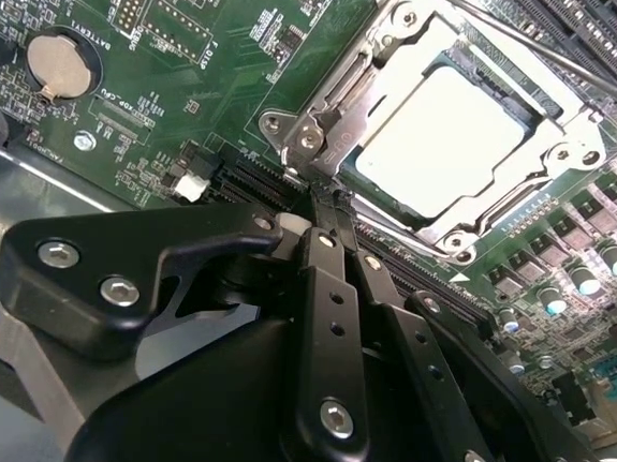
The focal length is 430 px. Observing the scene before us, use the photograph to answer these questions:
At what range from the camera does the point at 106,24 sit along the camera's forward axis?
0.422ft

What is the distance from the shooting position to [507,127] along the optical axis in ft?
0.44

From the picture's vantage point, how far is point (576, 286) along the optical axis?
0.570 ft

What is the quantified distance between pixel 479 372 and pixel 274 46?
10.8 centimetres

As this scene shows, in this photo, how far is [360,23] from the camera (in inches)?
4.97

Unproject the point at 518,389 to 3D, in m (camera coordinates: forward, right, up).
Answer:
(0.097, 0.048, -0.036)

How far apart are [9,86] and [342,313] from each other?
139 mm

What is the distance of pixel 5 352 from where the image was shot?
0.232 ft

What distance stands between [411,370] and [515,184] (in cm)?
9.5

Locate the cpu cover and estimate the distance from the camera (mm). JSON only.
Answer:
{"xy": [365, 82], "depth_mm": 130}

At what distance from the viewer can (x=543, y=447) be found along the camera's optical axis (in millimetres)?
82

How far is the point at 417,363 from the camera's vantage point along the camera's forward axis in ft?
0.28

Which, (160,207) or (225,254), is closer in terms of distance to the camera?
(225,254)

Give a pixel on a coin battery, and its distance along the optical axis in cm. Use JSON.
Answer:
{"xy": [59, 65], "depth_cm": 13.1}

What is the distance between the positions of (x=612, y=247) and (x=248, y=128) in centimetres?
14.7

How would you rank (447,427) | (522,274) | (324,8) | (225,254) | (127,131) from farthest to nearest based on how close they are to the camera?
1. (522,274)
2. (127,131)
3. (324,8)
4. (225,254)
5. (447,427)

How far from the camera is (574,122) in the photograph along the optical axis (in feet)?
0.46

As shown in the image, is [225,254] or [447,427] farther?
[225,254]

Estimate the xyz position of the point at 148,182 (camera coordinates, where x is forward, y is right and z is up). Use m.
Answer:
(0.162, -0.062, 0.019)

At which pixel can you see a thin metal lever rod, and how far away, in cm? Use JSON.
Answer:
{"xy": [531, 43], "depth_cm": 12.7}
